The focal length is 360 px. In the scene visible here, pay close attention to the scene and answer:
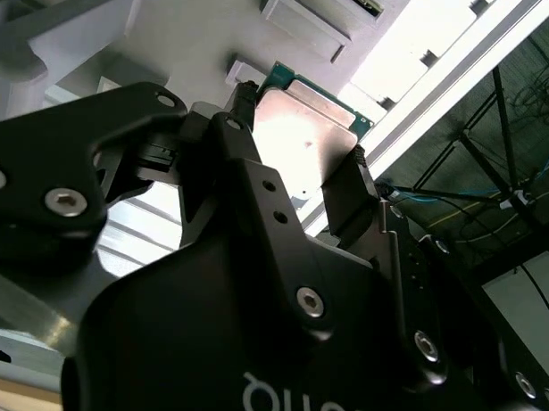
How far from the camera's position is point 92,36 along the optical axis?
0.560 ft

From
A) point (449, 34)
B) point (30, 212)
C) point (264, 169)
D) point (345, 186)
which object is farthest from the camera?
point (449, 34)

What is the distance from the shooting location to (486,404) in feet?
0.267

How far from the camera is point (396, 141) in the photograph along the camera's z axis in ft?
0.927

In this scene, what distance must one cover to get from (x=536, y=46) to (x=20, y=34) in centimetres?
130.7

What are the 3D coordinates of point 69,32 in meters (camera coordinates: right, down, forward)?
(-0.086, -0.072, 0.145)

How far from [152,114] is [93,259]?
0.046m

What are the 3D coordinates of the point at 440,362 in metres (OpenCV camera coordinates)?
(0.035, 0.033, 0.074)

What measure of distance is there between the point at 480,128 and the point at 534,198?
0.426 metres

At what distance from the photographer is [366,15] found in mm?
199

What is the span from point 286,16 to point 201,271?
0.621ft

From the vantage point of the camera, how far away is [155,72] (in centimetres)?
24.2

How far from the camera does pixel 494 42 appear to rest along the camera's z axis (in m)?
0.236

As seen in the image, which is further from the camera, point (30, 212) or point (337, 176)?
point (337, 176)

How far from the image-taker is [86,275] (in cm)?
6.6

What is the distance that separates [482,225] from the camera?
4.671 feet

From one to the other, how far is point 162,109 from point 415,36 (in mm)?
202

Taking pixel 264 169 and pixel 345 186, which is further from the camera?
pixel 345 186

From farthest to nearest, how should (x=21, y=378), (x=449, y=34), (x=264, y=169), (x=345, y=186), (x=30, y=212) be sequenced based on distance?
(x=21, y=378)
(x=449, y=34)
(x=345, y=186)
(x=264, y=169)
(x=30, y=212)

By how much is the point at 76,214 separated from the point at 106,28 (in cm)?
16.6

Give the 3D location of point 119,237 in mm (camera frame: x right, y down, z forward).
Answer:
(-158, 33, 357)

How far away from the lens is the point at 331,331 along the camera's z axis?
0.066 m

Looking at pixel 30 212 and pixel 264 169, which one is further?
pixel 264 169
